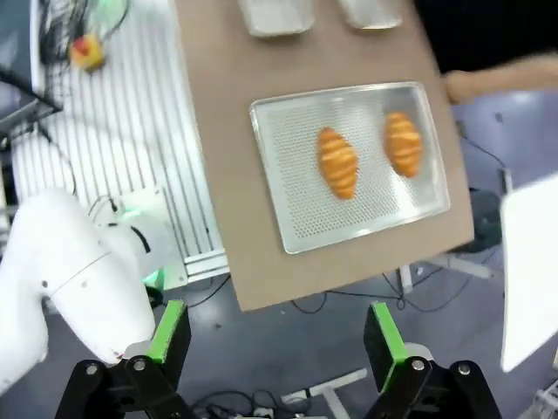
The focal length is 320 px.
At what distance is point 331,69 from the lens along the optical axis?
62.0cm

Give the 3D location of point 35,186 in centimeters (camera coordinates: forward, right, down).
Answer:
(64.3, -63.3, -7.6)

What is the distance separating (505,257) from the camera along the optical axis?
73.4 cm

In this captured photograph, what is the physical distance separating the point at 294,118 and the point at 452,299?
1696 mm

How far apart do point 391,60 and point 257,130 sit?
1.203ft

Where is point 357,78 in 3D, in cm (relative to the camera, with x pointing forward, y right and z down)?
(63.1, 17.1, -29.8)

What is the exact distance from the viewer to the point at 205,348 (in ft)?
4.93

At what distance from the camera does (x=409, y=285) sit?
1.64m

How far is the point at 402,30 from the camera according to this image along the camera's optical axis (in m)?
0.65

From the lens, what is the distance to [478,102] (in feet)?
5.60

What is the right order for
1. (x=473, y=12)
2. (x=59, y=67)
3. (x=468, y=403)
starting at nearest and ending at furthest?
(x=468, y=403) → (x=473, y=12) → (x=59, y=67)

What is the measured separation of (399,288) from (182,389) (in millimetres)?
1334

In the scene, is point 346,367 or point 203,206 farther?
point 346,367

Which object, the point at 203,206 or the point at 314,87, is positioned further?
the point at 203,206

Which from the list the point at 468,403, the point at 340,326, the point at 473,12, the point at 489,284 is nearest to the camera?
the point at 468,403

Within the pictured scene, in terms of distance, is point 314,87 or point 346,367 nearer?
point 314,87

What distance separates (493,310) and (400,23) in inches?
79.68

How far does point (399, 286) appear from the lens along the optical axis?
165.4 centimetres

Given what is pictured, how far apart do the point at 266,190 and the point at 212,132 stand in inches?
6.09

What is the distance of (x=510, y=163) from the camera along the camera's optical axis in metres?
1.77

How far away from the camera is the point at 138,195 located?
0.69m

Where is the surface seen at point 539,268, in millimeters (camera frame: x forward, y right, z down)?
(760, 838, 170)

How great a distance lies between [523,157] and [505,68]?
1.75 m
